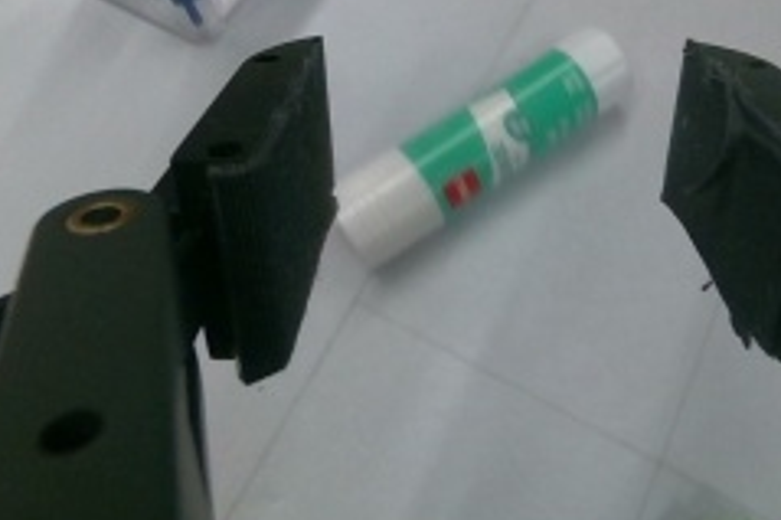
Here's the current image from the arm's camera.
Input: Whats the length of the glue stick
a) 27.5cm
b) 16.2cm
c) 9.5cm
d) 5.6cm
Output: c
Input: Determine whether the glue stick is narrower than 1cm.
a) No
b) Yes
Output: a
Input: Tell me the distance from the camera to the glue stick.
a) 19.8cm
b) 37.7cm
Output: a
